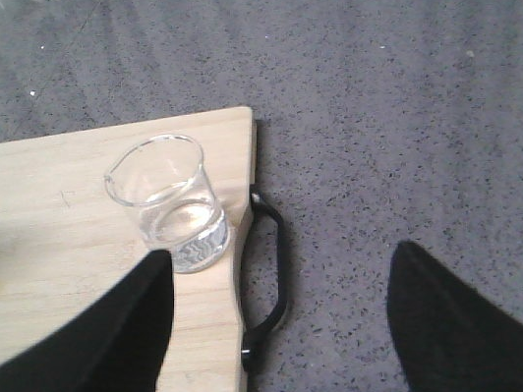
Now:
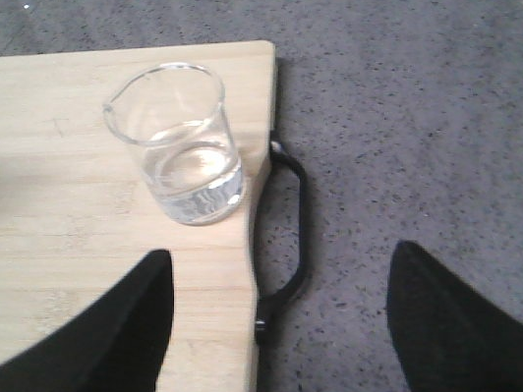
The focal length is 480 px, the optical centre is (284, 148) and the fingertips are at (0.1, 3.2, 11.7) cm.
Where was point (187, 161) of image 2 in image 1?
[177, 217]
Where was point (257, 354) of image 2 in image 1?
[245, 379]
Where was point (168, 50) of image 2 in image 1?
[160, 122]
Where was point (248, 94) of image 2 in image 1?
[230, 154]
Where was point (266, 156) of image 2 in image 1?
[248, 207]
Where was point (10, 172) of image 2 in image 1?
[24, 243]
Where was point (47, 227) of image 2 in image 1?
[59, 288]
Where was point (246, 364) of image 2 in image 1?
[235, 386]
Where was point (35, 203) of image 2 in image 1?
[48, 268]
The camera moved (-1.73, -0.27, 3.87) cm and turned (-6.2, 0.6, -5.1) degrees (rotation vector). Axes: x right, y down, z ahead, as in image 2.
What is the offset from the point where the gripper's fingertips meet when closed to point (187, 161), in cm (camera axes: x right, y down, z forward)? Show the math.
In image 1: (177, 217)
Lens distortion: small, but the point shifts too little to triangulate reliably
Depth by eye ≈ 19.4 cm
Right of the camera = (x - centre x) · depth / focal length = (187 - 284) · 19.4 / 480 = -3.9 cm
Down from the camera = (y - centre y) · depth / focal length = (161 - 148) · 19.4 / 480 = 0.5 cm
Offset = (right, down, depth) - fingertips = (-3.9, 0.5, 19.4) - (0.1, 3.2, 11.7) = (-4.0, -2.7, 7.7) cm
Would closing now pinch that exact spot? no
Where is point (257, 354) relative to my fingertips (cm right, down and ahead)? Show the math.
In image 1: (245, 379)
Lens distortion: small
Corrected for the turn = (245, 379) rotated by (6.2, -0.6, 5.1) degrees = (224, 314)
Parallax in y = 314 - 354 = -40 px
Pixels from centre = 314 - 148 = 166 px
Depth = (focal length · move down - pixels from centre · move ahead) / parallax = (480 · (-0.27) - 166 · 3.87) / (-40) = (-129.6 - 642.42) / (-40) = -772.02 / (-40) = 19.3 cm
Right of the camera = (x - centre x) · depth / focal length = (257 - 284) · 19.3 / 480 = -1.1 cm
Down from the camera = (y - centre y) · depth / focal length = (354 - 148) · 19.3 / 480 = 8.3 cm
Offset = (right, down, depth) - fingertips = (-1.1, 8.3, 19.3) - (0.1, 3.2, 11.7) = (-1.2, 5.1, 7.6) cm
Would closing now pinch that exact spot? no
